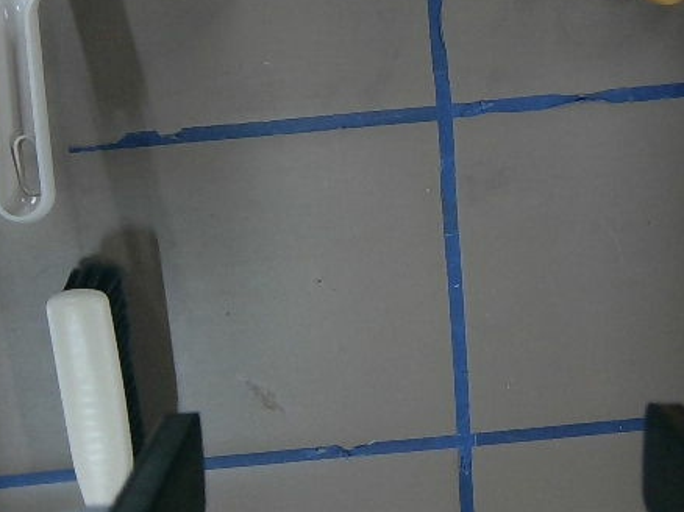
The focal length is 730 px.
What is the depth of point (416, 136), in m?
0.48
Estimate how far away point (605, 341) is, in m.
0.51
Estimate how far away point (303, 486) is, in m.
0.53
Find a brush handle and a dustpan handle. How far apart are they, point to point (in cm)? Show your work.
Brush handle: pixel (81, 327), depth ~ 44.6 cm
Dustpan handle: pixel (8, 14), depth ~ 41.2 cm
Gap in the image plane ~ 18.7 cm
Depth gap = 44.6 - 41.2 = 3.4 cm
Distance = sqrt(gap in the image plane**2 + depth gap**2) = sqrt(18.7**2 + 3.4**2) = 19.0 cm
